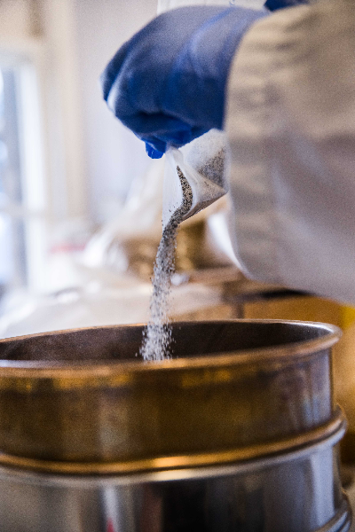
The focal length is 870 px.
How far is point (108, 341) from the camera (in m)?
0.600
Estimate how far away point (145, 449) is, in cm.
45.8
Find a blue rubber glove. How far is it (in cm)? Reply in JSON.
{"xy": [176, 74], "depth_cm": 54.0}
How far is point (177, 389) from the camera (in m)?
0.454
